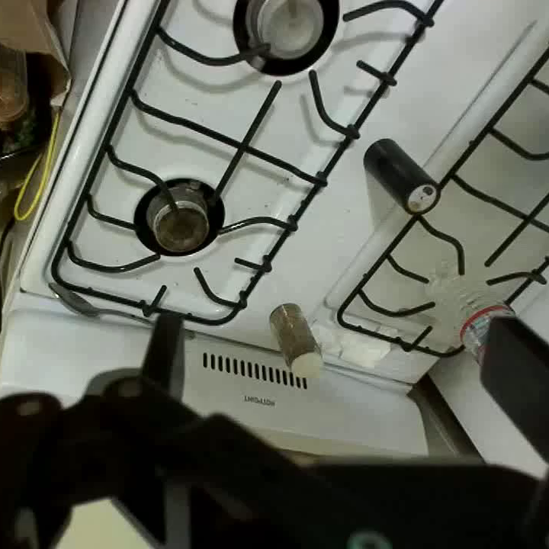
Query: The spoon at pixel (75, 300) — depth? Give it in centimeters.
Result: Approx. 61.0 cm.
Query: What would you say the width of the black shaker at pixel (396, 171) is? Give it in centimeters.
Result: Approx. 4.0 cm.
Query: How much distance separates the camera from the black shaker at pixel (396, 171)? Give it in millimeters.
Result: Approx. 552 mm.
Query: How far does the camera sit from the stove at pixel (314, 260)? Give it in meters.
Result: Approx. 0.659 m.
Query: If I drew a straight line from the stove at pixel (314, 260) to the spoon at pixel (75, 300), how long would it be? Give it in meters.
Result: Approx. 0.277 m.
